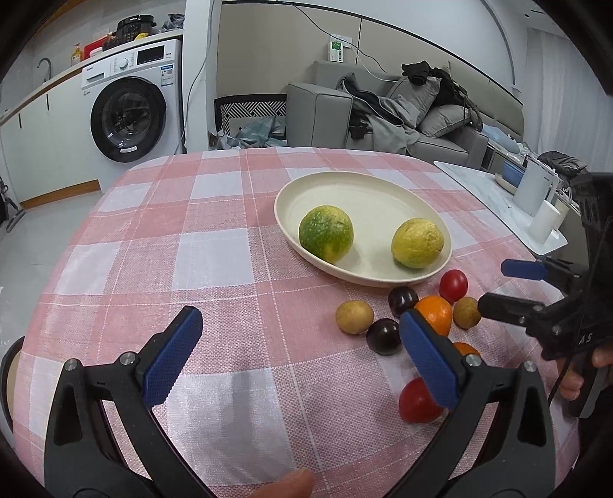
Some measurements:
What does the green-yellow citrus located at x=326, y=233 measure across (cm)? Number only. 4.6
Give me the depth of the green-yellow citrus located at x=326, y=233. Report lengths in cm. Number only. 18.2
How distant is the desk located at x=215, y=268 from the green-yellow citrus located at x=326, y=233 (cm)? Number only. 10.0
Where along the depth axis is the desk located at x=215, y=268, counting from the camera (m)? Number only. 0.197
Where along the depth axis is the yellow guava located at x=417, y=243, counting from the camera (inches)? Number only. 7.3
